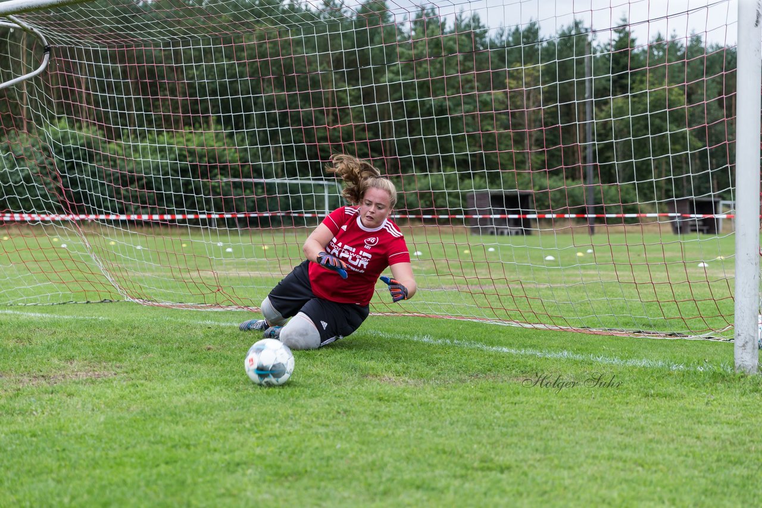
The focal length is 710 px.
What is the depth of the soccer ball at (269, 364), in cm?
377.7
